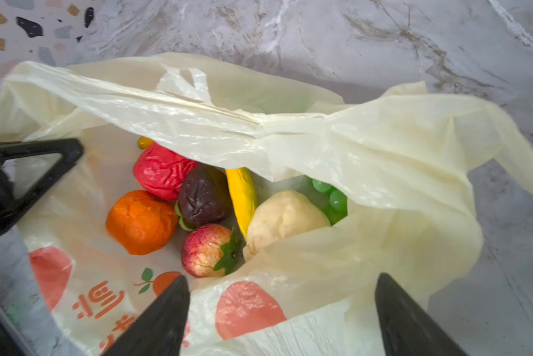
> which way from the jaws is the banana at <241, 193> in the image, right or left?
Left
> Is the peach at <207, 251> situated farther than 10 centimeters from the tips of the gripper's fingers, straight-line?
Yes
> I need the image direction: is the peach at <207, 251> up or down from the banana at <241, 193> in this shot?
Down
